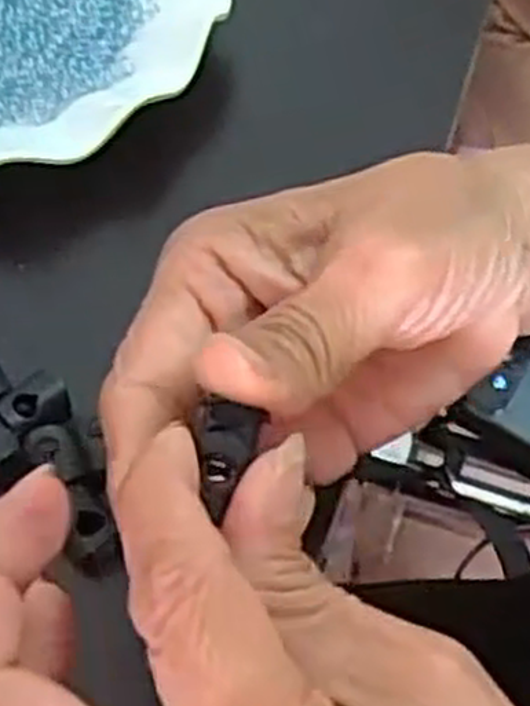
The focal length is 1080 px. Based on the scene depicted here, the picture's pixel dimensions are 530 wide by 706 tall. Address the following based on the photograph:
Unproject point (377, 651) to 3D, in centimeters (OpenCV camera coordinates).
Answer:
(1.9, 5.1, 19.1)

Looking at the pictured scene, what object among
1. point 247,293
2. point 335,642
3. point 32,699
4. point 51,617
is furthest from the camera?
point 247,293

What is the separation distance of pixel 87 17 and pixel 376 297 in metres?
0.225

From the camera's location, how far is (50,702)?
168 mm

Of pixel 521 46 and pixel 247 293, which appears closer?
pixel 247 293

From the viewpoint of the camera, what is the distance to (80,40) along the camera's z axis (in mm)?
393

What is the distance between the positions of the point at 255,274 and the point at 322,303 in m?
0.024

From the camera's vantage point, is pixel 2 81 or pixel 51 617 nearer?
pixel 51 617

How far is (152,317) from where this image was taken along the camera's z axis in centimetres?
23.8

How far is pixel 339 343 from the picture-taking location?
226 millimetres

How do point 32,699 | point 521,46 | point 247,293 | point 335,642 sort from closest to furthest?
point 32,699 < point 335,642 < point 247,293 < point 521,46

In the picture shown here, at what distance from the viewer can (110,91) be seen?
380mm

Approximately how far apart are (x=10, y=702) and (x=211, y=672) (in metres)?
0.032

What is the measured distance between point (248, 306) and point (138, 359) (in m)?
0.029

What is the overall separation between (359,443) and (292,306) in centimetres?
6.0

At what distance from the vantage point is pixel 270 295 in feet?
0.804

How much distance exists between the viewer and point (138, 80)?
1.254 feet

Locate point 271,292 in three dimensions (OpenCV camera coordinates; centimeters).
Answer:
(0.1, -1.4, 24.5)

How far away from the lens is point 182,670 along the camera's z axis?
164 mm

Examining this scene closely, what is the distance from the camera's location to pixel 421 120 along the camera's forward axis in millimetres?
718

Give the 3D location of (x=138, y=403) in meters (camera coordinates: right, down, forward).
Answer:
(-0.026, 0.011, 0.224)

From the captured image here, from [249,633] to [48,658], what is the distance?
2.41 inches

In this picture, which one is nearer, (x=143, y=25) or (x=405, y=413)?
(x=405, y=413)
